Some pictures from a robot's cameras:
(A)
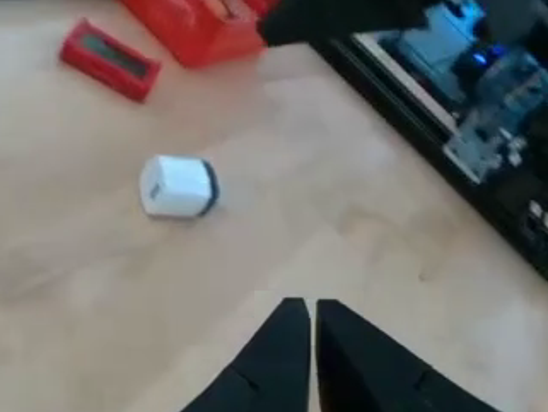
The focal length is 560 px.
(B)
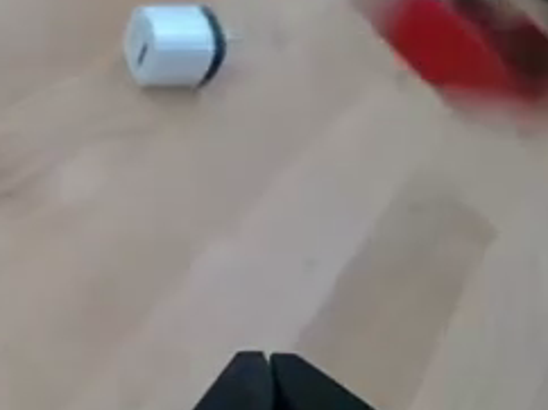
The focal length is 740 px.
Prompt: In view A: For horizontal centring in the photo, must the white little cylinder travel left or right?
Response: right

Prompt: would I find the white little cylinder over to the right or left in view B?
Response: left

